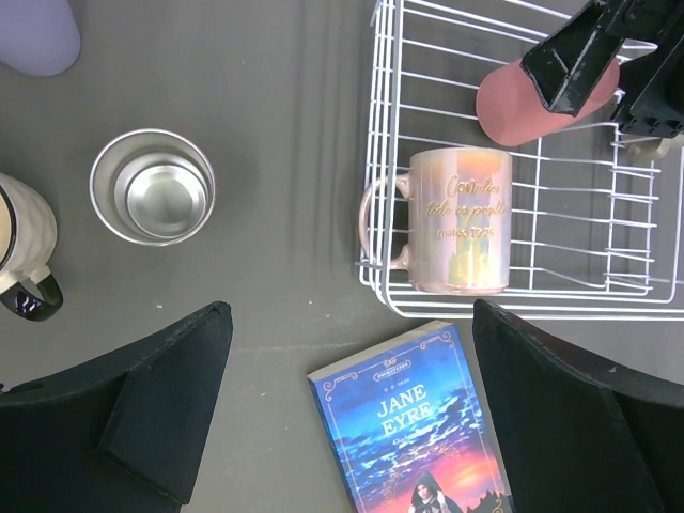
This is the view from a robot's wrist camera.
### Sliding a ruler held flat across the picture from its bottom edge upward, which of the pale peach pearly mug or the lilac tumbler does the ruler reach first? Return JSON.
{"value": "the pale peach pearly mug"}

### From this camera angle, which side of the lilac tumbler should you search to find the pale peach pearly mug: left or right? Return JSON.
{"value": "right"}

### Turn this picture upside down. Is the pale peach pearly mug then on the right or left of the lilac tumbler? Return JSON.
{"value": "left"}

